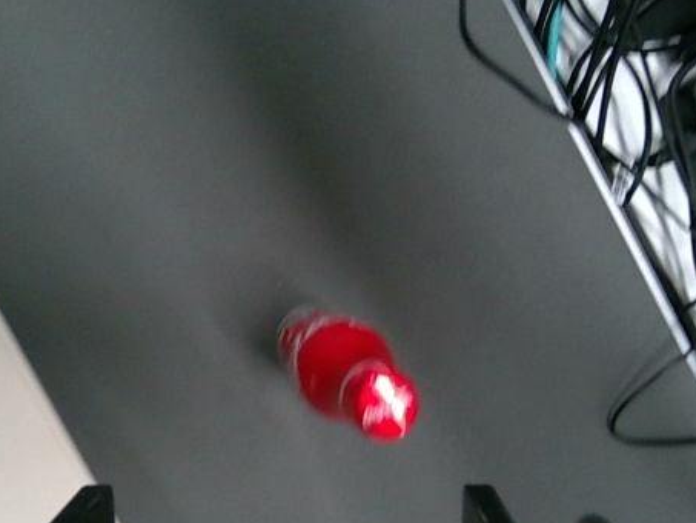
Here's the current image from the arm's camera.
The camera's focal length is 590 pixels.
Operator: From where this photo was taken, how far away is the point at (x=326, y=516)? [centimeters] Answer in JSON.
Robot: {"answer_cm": 39.2}
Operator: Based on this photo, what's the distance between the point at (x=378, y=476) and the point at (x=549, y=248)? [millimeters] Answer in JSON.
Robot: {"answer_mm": 202}
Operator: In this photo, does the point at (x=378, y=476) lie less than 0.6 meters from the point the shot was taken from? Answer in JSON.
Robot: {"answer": true}
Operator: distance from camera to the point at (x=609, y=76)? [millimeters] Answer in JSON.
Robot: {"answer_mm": 417}
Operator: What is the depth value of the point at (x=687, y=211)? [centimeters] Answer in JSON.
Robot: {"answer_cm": 45.7}
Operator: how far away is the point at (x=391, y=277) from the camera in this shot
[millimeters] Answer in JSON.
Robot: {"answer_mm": 406}
